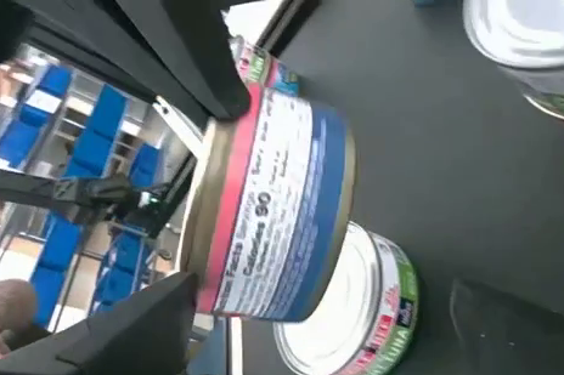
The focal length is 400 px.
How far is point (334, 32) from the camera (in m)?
0.386
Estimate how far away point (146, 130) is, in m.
4.166
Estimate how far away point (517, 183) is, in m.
0.176
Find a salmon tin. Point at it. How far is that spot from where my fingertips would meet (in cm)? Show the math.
Where the fingertips would meet: at (324, 288), depth ≈ 10.9 cm
Salmon tin: at (276, 206), depth ≈ 10.7 cm
Forward = object depth - fingertip depth = 10.7 - 10.9 = -0.2 cm
Right of the fingertips ≈ -1.3 cm
Down from the fingertips ≈ -2.2 cm
Straight-line distance = sqrt(forward^2 + right^2 + down^2) = sqrt((-0.2)^2 + (-1.3)^2 + (-2.2)^2) = 2.6 cm
